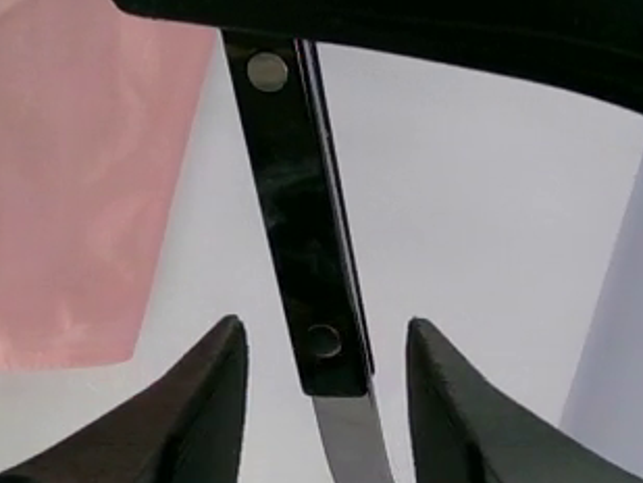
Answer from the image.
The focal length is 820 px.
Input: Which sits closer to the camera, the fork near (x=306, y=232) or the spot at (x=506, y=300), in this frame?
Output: The fork near (x=306, y=232).
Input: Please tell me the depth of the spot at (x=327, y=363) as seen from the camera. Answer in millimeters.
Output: 136 mm.
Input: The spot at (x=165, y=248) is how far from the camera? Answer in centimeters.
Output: 32.6 cm.
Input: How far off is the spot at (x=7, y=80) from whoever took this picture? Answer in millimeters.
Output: 243 mm.
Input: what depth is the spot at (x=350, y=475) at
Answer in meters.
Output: 0.143 m.
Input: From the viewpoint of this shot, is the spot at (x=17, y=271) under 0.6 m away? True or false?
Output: True.
